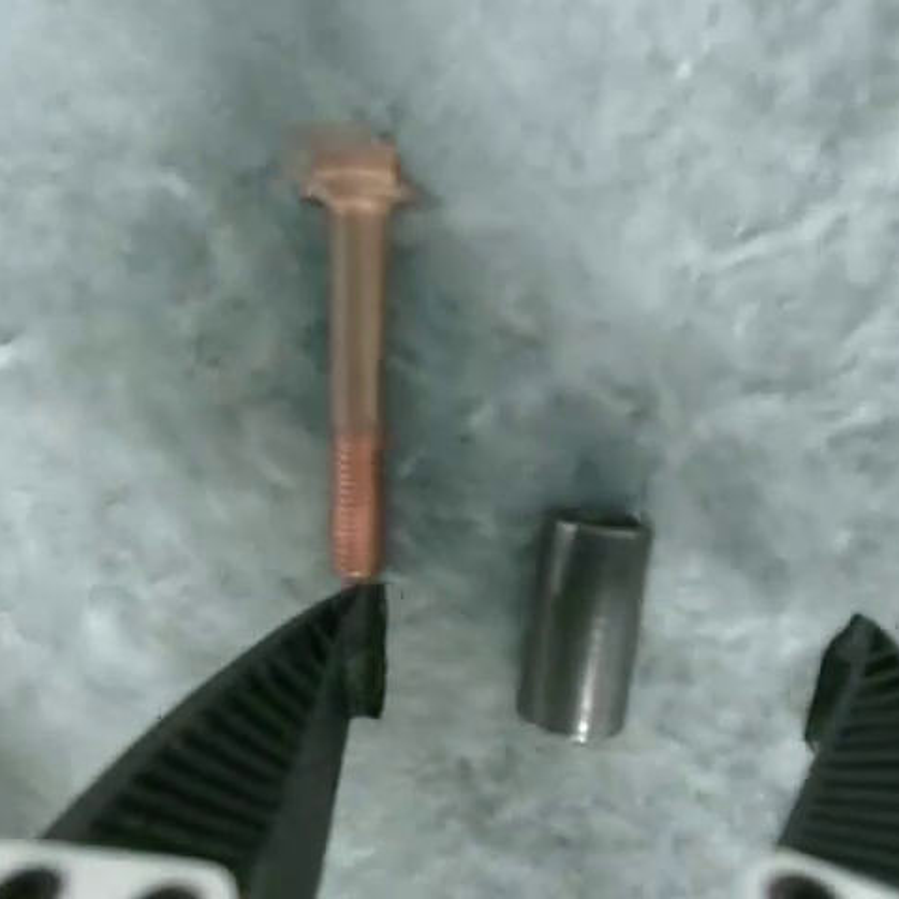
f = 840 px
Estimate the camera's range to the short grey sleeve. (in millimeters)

127mm

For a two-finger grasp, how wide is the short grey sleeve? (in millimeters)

17mm

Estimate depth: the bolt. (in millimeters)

137mm

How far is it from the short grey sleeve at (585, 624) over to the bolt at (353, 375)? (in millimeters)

54mm

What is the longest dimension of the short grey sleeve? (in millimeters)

34mm

